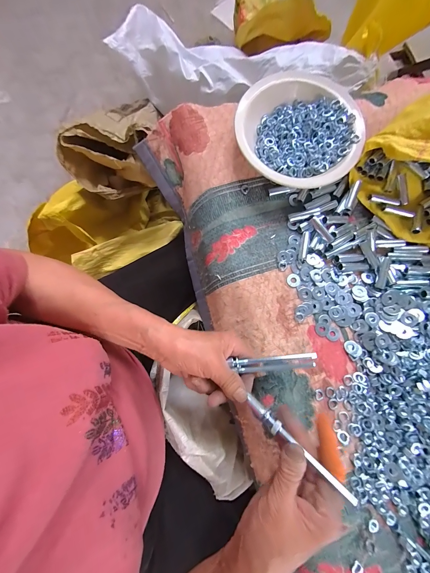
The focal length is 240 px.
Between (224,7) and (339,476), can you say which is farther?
(224,7)

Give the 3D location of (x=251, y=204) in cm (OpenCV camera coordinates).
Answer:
(5.4, -12.1, 34.9)

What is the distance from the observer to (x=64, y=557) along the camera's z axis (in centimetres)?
16.7

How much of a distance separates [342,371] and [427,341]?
0.11m

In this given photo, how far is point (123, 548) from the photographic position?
0.20m

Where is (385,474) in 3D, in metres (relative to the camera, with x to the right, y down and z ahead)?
(0.203, 0.224, 0.283)

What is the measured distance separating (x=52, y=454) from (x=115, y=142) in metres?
0.70

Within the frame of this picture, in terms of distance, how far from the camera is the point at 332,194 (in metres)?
0.35

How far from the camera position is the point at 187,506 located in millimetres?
380

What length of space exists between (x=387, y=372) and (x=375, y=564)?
0.21 metres

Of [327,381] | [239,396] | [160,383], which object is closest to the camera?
[239,396]

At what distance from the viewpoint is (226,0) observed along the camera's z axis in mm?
990

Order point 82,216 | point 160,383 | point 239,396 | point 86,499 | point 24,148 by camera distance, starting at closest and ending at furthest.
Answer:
1. point 86,499
2. point 239,396
3. point 160,383
4. point 82,216
5. point 24,148

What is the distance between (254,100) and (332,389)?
1.326 ft

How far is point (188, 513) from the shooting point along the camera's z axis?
14.72 inches

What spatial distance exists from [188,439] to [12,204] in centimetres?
96.3

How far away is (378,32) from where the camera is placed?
0.51 m

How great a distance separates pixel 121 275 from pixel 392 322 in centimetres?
42.8

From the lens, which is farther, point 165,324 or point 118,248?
point 118,248

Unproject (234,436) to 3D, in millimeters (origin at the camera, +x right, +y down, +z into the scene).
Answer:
(37, 280, 445)

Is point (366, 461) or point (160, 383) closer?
point (366, 461)

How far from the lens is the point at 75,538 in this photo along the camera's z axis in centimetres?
17.8

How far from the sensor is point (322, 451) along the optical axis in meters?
0.23
